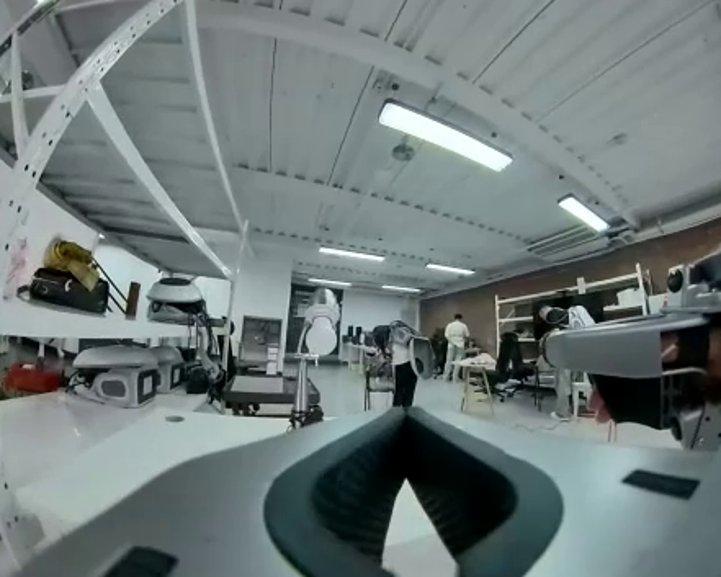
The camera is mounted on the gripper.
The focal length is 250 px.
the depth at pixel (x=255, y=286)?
approximately 5354mm
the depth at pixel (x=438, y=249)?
approximately 4689mm
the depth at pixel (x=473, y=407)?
approximately 3052mm
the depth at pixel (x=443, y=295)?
approximately 5548mm
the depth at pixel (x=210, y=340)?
approximately 1356mm
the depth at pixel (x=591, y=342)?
approximately 109mm
